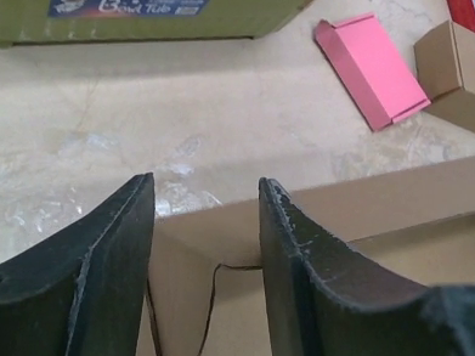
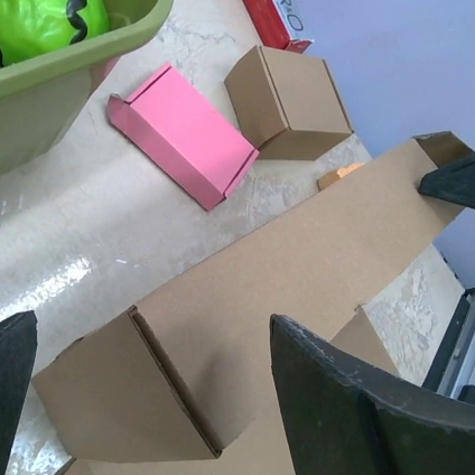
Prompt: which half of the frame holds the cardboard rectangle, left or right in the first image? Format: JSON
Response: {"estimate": "right"}

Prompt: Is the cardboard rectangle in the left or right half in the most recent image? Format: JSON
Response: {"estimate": "left"}

